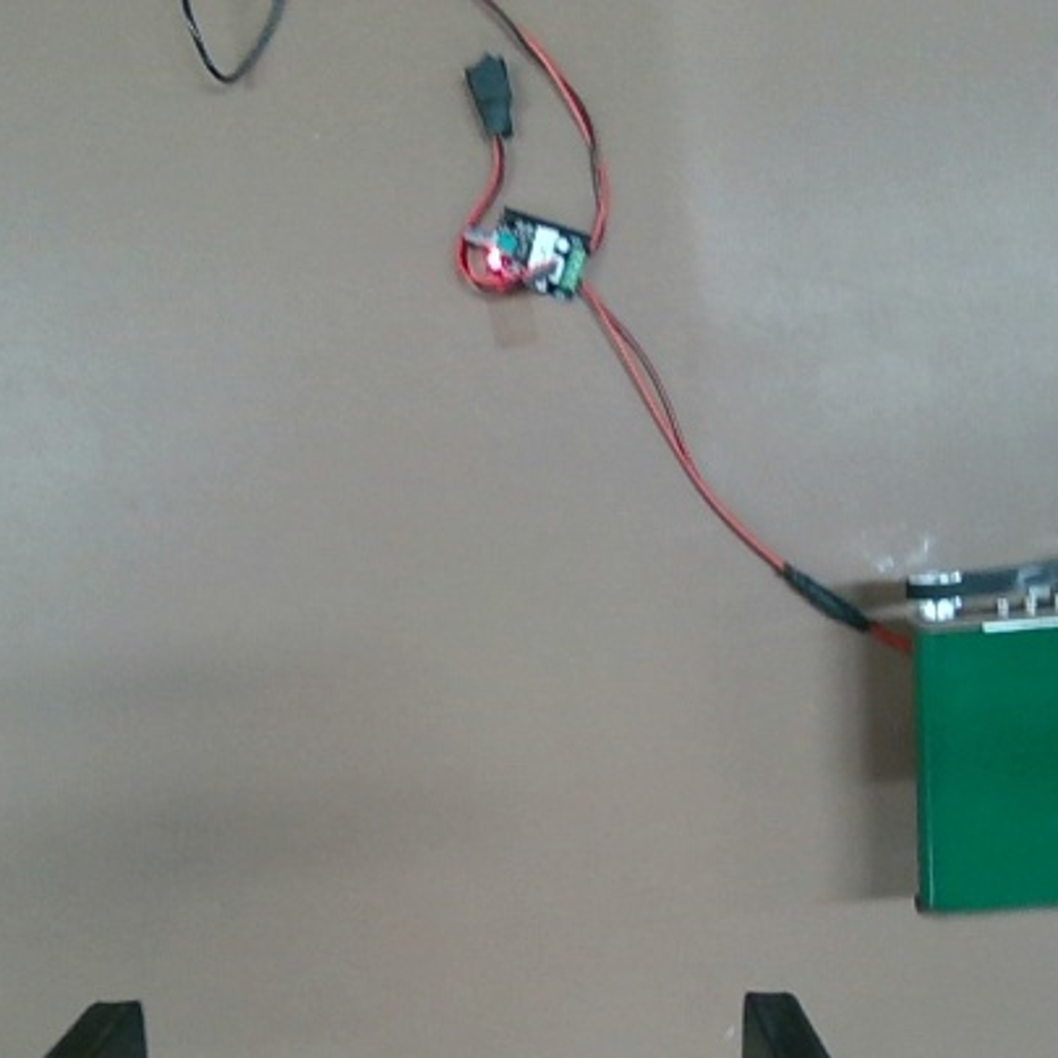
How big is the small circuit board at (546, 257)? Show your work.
Physical span ≈ 4.8 cm
Endpoints: (494, 240), (581, 269)
Span in the image = √((581 − 494)² + (269 − 240)²) = 92 px
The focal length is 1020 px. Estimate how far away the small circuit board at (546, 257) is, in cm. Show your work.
Depth = focal length × physical span / span in the image = 1020 × 4.8 / 92 = 53.2 cm
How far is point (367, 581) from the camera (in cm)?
57.4
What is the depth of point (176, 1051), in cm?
62.3
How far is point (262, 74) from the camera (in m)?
0.529
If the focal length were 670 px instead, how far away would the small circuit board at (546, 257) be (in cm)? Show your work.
Depth = focal length × physical span / span in the image = 670 × 4.8 / 92 = 35.0 cm
